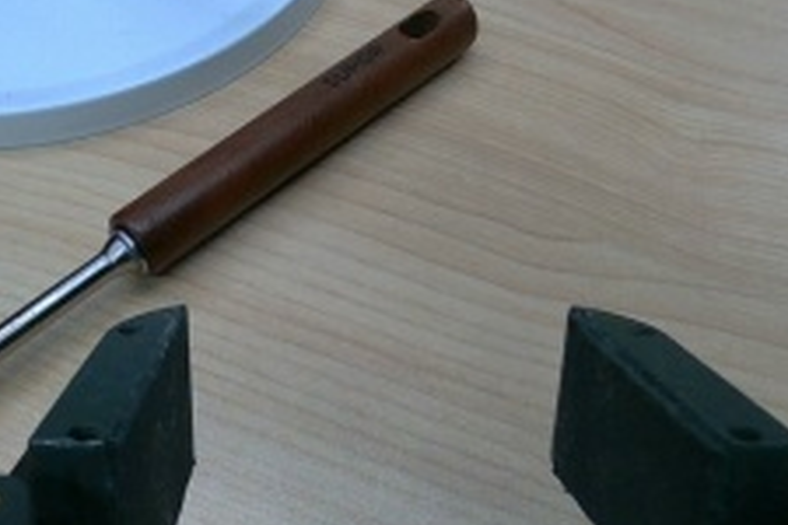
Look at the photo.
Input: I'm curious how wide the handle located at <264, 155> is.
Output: 16 millimeters
